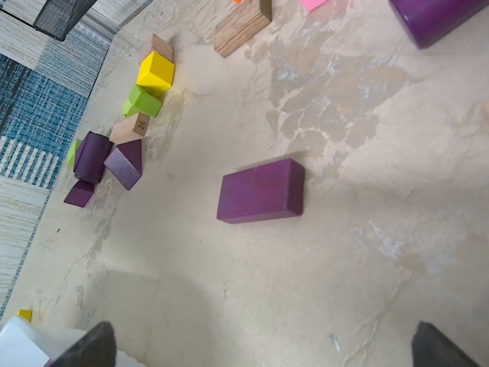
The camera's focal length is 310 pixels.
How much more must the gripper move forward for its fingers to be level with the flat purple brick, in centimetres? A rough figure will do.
Something like 9 cm.
